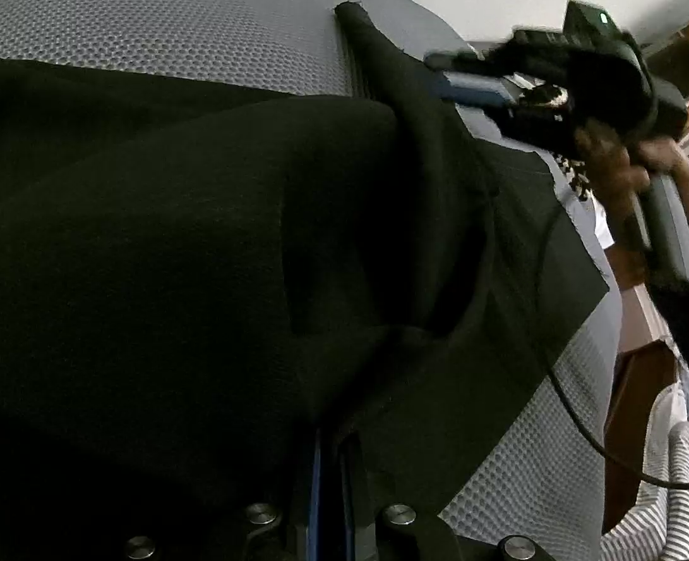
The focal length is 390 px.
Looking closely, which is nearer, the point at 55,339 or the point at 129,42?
the point at 55,339

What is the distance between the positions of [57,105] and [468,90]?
0.842 ft

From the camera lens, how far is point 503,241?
0.256 meters

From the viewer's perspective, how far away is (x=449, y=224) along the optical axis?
0.626 ft

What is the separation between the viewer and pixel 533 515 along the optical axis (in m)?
0.165

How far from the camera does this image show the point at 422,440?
14.2 cm

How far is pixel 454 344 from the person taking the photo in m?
0.160

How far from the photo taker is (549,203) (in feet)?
1.252

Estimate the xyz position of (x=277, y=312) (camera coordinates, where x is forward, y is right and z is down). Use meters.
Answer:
(0.110, -0.019, 0.009)

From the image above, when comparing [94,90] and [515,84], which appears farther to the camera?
[515,84]

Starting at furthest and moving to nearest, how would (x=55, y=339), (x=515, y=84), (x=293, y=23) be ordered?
(x=515, y=84)
(x=293, y=23)
(x=55, y=339)

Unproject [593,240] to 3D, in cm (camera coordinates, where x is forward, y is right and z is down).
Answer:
(47.9, 36.0, -6.9)

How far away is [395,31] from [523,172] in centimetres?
20.8

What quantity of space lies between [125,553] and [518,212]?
1.089ft

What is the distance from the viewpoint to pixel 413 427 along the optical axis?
14.3 centimetres

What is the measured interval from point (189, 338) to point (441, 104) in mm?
243

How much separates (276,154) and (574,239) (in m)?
0.389

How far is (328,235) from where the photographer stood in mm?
156

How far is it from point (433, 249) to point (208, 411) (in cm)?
11.9

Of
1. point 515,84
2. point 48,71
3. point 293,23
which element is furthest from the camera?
point 515,84

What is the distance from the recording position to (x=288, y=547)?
2.48 inches

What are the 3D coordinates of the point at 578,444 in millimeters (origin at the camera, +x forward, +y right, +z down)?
(222, 169, 109)

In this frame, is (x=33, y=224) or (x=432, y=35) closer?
(x=33, y=224)
